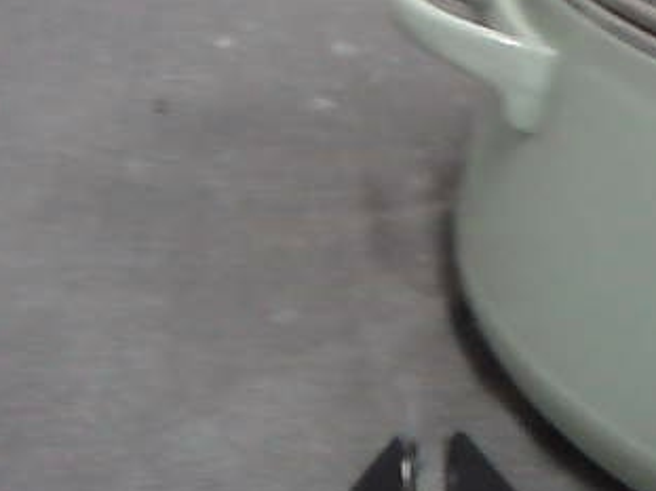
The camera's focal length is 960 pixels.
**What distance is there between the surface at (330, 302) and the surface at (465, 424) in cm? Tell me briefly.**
Roughly 7.4 cm.

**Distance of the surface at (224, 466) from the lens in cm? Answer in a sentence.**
Its depth is about 28.3 cm.

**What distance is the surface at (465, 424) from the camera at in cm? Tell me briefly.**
Somewhere near 30.1 cm.

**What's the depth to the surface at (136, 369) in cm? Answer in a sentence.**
That's 31.6 cm.

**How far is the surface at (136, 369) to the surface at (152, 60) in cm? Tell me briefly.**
Roughly 24.4 cm in a straight line.

